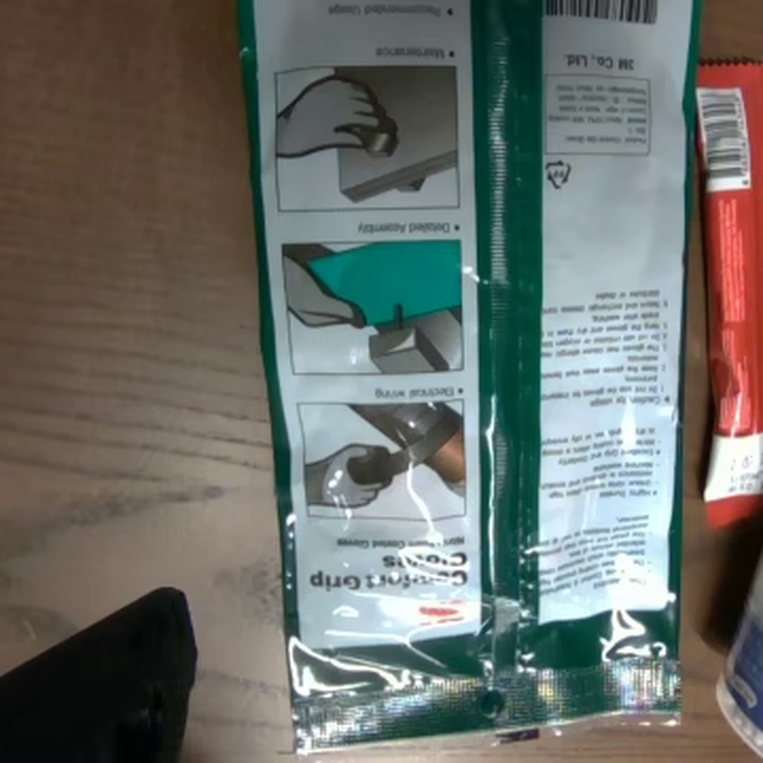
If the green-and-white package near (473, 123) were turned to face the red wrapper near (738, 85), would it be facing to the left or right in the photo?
right

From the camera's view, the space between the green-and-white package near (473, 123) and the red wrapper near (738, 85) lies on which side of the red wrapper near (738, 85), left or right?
left

